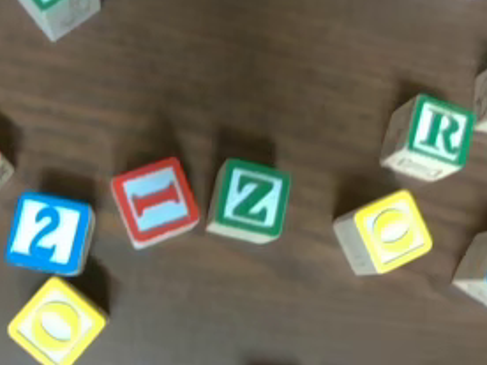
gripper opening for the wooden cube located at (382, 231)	38 mm.
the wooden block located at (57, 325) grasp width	29 mm.
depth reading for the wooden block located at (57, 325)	233 mm.
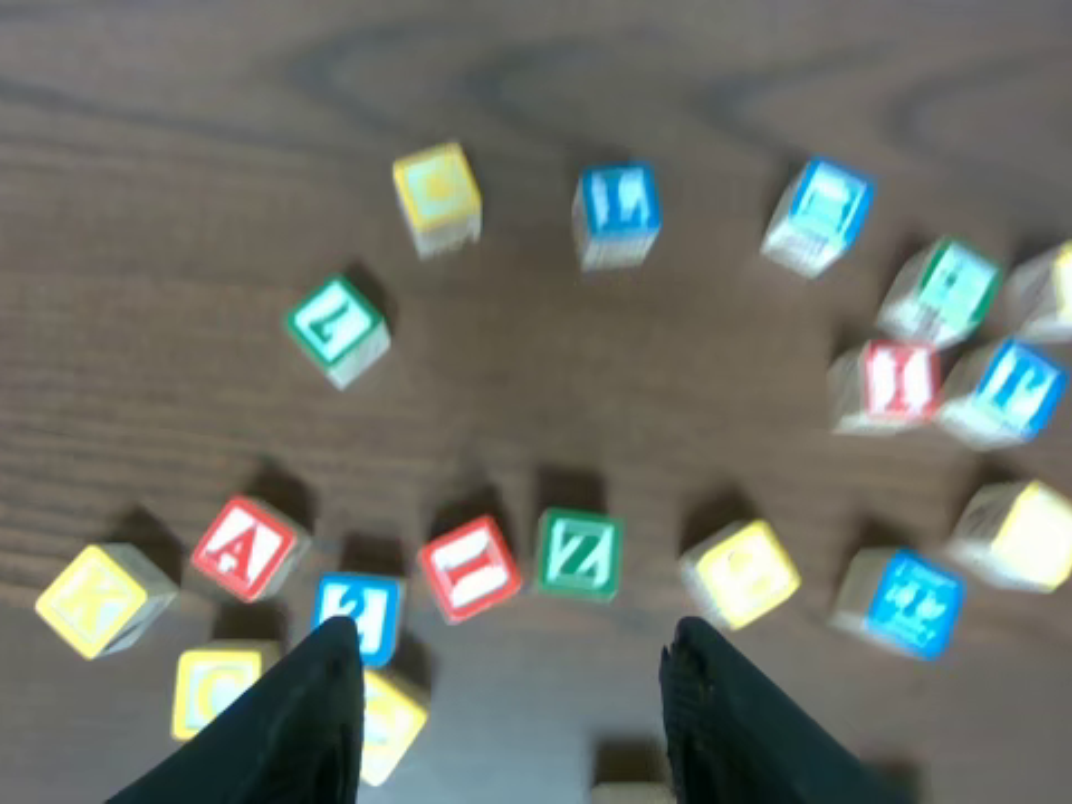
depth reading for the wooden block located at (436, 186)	302 mm.
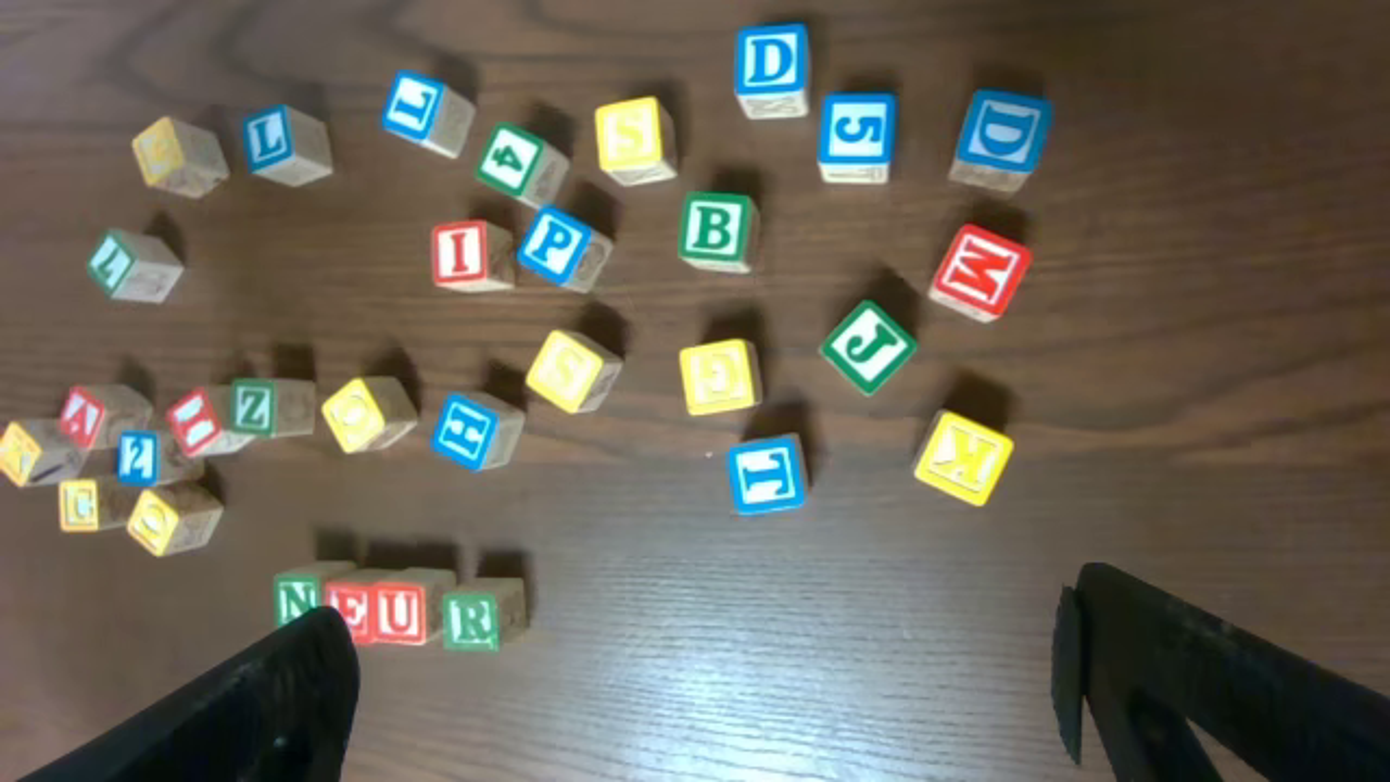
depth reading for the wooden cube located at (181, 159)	393 mm.
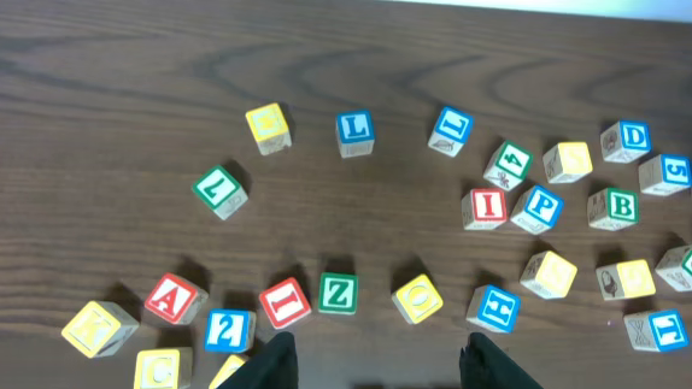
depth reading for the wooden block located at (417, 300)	315 mm.
